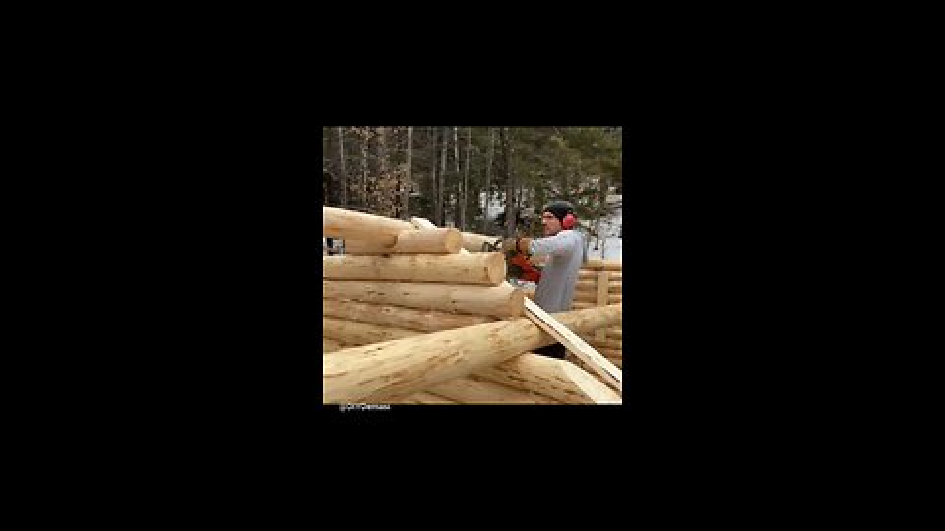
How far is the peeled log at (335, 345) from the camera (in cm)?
569.1
